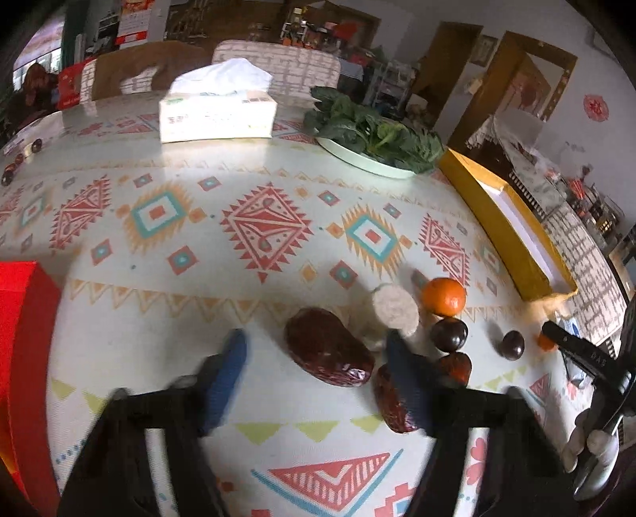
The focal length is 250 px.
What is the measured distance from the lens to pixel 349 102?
0.284m

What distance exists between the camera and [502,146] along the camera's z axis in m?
1.087

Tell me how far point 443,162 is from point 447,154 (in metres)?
0.019

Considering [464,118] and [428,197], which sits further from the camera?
[464,118]

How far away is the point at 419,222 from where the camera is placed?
248 millimetres

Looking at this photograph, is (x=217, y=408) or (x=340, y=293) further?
(x=340, y=293)

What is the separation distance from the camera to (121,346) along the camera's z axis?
0.099m

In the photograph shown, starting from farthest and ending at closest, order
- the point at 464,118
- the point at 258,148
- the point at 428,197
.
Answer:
the point at 464,118 → the point at 428,197 → the point at 258,148

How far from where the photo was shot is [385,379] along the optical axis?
11.7 cm

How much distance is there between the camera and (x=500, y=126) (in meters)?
1.073

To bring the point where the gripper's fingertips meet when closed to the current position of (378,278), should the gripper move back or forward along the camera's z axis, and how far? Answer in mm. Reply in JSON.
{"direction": "forward", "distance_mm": 50}

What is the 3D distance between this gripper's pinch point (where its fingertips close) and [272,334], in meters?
0.025

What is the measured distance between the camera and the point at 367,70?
267.0 cm

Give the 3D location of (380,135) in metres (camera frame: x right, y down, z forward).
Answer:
(0.079, -0.165, 0.265)

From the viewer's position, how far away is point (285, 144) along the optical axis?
276 mm

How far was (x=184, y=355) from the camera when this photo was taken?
0.363ft

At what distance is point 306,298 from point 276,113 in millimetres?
345

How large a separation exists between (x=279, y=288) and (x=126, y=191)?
0.171 meters

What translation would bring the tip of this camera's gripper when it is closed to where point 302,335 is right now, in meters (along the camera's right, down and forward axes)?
(-0.006, -0.003, -0.018)

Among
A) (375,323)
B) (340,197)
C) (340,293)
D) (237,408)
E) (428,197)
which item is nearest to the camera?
(237,408)

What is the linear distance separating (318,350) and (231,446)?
67 mm

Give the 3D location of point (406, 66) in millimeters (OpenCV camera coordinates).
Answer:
(1311, -2944, 2479)

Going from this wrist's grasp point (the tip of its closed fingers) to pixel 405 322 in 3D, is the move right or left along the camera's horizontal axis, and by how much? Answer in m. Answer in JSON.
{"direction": "right", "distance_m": 0.049}

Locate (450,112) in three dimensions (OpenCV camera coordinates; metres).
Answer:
(1.569, -1.821, 2.107)

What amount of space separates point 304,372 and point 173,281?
0.314 feet

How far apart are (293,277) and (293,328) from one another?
1.92 inches

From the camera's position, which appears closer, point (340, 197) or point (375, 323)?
point (375, 323)
